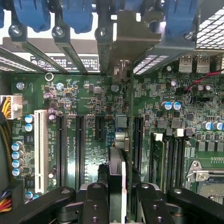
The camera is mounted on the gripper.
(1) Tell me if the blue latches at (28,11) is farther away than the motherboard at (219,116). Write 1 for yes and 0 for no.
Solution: 0
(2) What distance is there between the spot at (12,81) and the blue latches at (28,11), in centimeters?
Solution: approx. 14.0 cm
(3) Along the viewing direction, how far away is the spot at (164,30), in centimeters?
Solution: approx. 8.5 cm
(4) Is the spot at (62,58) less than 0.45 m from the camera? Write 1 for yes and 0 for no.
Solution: 1
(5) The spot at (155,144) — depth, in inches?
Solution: approx. 7.5 in
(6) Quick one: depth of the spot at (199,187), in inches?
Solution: approx. 8.1 in
